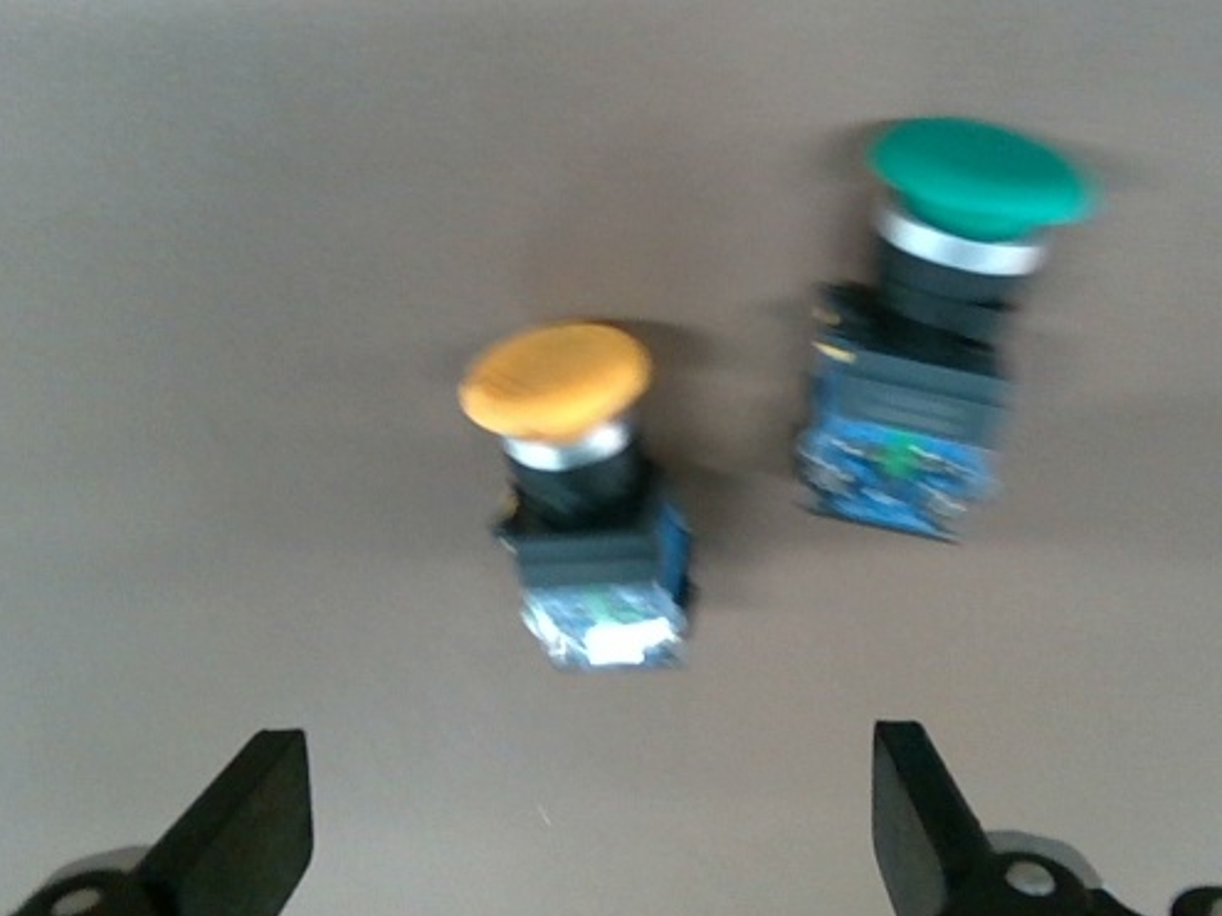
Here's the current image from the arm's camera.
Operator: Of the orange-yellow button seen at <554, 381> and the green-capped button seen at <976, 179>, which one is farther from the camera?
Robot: I'd go with the orange-yellow button.
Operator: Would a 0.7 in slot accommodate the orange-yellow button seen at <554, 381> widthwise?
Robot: no
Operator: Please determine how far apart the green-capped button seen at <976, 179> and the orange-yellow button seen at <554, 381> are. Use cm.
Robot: Best guess: 8.8 cm.
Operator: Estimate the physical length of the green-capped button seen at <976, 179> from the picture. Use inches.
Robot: 1.5 in, roughly.
